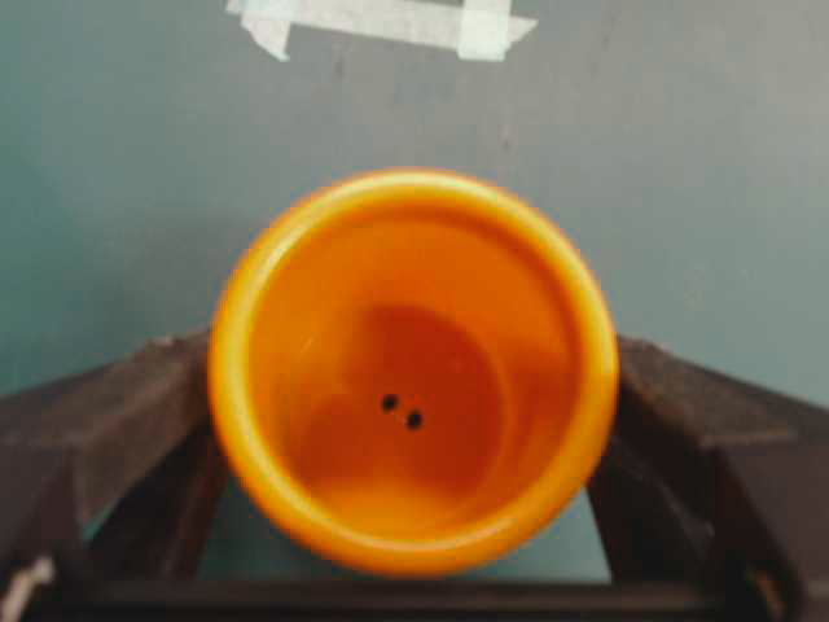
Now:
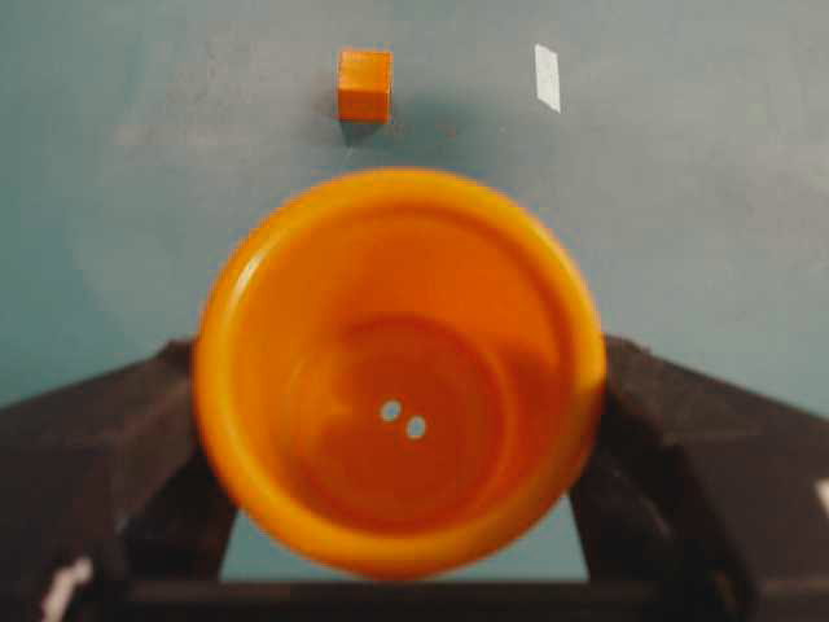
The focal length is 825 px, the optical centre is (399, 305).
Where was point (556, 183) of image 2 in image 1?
out of view
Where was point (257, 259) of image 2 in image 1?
moved
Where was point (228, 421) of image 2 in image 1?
moved
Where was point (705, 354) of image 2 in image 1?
out of view
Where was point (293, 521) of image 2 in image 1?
moved
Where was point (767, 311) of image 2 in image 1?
out of view
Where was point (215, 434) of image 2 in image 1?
moved
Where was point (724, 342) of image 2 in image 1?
out of view
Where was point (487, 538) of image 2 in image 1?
moved
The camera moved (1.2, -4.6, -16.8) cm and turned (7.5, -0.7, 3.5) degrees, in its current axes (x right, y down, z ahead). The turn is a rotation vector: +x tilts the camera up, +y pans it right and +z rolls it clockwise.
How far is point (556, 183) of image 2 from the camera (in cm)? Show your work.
Match in image 1: out of view, so can't triangulate
Depth by eye ≈ 41.2 cm
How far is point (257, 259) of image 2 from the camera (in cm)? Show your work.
Match in image 1: it moved, so can't triangulate
Depth by eye ≈ 12.2 cm
